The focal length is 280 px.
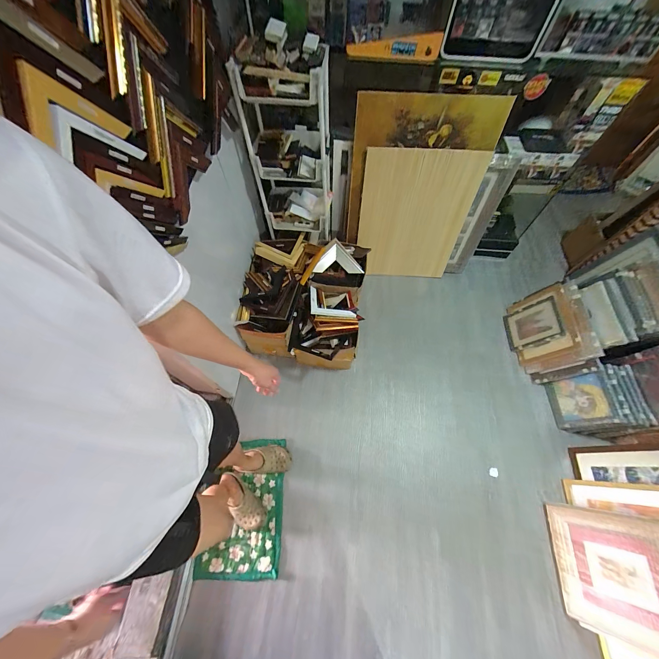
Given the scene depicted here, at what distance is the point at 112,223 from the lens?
0.238 meters

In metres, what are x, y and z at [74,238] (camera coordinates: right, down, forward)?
(-0.187, -0.066, 0.203)

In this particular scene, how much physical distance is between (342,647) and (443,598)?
1.353ft

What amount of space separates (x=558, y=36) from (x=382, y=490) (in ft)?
6.156

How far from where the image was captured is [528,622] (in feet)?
3.345

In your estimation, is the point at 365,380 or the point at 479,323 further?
the point at 479,323

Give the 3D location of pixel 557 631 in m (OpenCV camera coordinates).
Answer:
(0.829, 1.097, 1.012)

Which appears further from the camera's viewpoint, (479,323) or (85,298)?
(479,323)

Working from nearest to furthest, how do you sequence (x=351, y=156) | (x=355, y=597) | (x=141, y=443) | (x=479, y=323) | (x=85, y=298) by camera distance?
(x=85, y=298) < (x=141, y=443) < (x=355, y=597) < (x=351, y=156) < (x=479, y=323)

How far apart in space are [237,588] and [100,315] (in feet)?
4.733

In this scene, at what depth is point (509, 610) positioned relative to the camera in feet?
3.402

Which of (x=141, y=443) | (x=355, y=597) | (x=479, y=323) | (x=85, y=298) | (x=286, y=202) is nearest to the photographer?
(x=85, y=298)

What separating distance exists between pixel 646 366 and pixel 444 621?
4.479 feet

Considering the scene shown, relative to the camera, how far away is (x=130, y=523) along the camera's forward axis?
0.346 m

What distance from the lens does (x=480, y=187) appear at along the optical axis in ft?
4.484

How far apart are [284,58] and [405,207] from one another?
2.830 feet

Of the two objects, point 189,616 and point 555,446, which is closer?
point 189,616

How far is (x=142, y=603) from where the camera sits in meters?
0.980

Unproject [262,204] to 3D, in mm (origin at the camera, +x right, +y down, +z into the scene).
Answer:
(-327, -611, 1360)

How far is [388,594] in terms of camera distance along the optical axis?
103.2 cm

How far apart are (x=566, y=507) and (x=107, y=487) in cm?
155.0

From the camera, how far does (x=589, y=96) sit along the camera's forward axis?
1.178 metres

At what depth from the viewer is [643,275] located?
1.334 meters
